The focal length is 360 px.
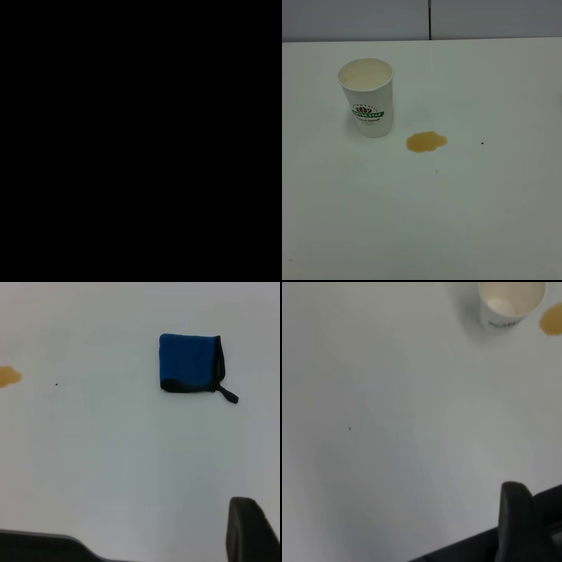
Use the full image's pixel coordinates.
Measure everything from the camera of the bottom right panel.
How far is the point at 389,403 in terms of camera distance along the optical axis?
22.66 inches

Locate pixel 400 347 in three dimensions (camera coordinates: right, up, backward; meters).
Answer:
(-0.035, 0.122, -0.586)

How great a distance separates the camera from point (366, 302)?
597mm

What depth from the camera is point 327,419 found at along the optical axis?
0.57 meters

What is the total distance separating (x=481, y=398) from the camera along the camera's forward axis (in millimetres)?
572

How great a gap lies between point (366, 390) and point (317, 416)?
0.290 ft

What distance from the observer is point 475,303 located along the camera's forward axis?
23.29 inches

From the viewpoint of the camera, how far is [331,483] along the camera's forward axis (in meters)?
0.56

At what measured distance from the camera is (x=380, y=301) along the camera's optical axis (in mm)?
596

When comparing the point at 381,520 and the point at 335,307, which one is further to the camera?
the point at 335,307

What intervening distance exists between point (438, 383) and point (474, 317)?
125mm

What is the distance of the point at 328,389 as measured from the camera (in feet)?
1.91

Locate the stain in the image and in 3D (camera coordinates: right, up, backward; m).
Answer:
(559, 319), at (0.224, 0.168, -0.584)

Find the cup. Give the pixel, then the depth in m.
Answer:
(510, 302), 0.581 m

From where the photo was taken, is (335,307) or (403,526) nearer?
(403,526)

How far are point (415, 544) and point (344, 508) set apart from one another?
12.3 centimetres

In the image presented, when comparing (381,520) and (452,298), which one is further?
(452,298)

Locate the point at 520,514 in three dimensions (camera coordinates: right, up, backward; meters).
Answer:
(0.028, -0.026, -0.099)

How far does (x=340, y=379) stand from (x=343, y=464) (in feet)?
0.45
